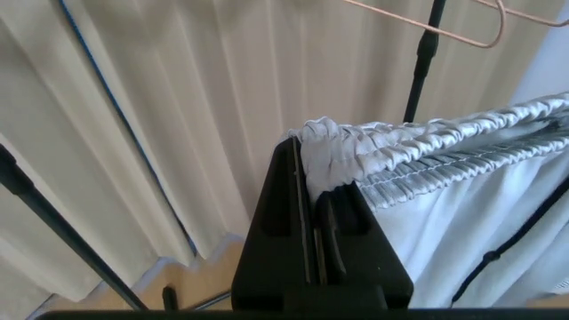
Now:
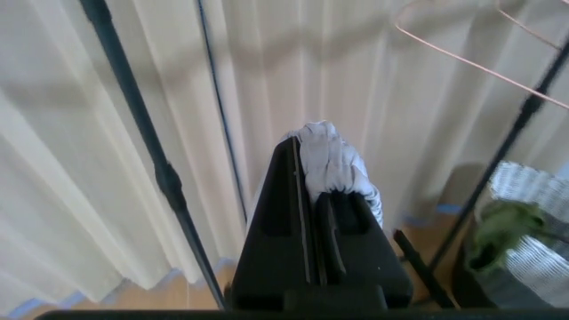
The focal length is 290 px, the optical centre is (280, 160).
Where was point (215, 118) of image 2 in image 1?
[103, 97]
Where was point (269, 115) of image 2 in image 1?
[174, 92]
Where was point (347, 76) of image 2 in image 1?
[248, 43]
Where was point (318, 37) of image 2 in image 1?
[206, 0]
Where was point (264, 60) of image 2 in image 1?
[150, 29]
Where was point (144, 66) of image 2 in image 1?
out of view
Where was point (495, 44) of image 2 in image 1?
out of view
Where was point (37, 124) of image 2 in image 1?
out of view
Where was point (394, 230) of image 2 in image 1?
hidden
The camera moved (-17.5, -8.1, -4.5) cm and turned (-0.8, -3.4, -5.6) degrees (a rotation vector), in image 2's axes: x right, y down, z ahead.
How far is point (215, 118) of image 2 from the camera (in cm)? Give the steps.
Match in image 1: (103, 97)
Lens distortion: small
With the camera's turn undone = (103, 97) rotated by (0.8, 3.4, 5.6) degrees = (132, 79)
Parallax in x = 132 − 215 = -83 px
Pixels from centre = 132 − 280 = -148 px
Depth = (focal length × move right − pixels from centre × move ahead) / parallax = (290 × (-17.5) − (-148) × (-4.5)) / (-83) = (-5075 − 666) / (-83) = -5741 / (-83) = 69.2 cm
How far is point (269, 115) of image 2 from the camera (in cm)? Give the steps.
Match in image 1: (174, 92)
Lens distortion: small
With the camera's turn undone = (174, 92) rotated by (0.8, 3.4, 5.6) degrees = (200, 80)
Parallax in x = 200 − 269 = -69 px
Pixels from centre = 200 − 280 = -80 px
Depth = (focal length × move right − pixels from centre × move ahead) / parallax = (290 × (-17.5) − (-80) × (-4.5)) / (-69) = (-5075 − 360) / (-69) = -5435 / (-69) = 78.8 cm
